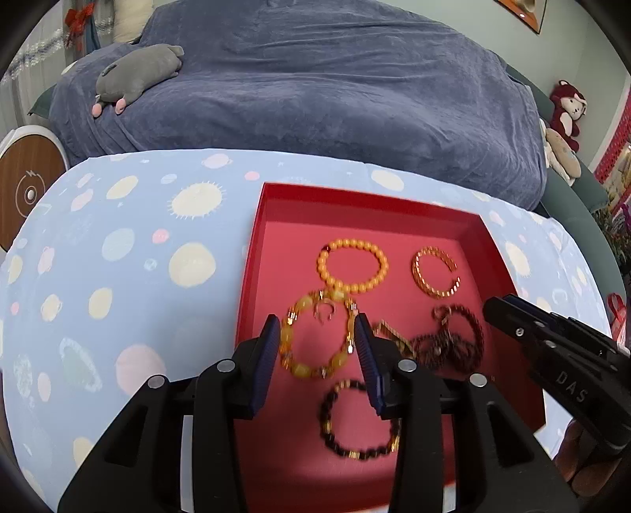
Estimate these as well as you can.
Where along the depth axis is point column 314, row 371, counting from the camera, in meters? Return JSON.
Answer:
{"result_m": 0.159}
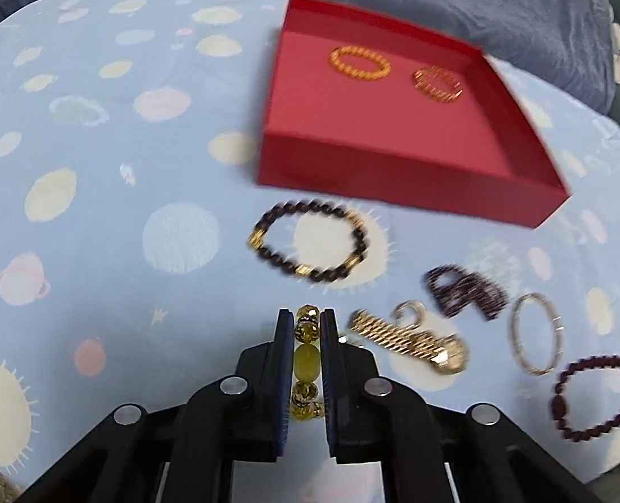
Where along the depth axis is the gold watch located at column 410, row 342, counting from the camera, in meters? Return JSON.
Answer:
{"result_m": 0.185}
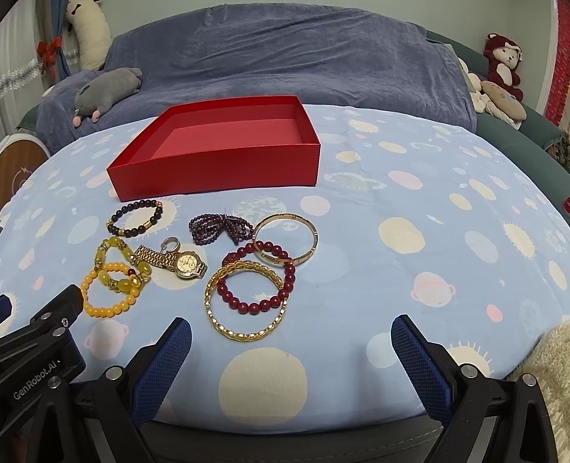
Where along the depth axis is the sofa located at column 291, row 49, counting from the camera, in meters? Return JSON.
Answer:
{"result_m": 1.053}
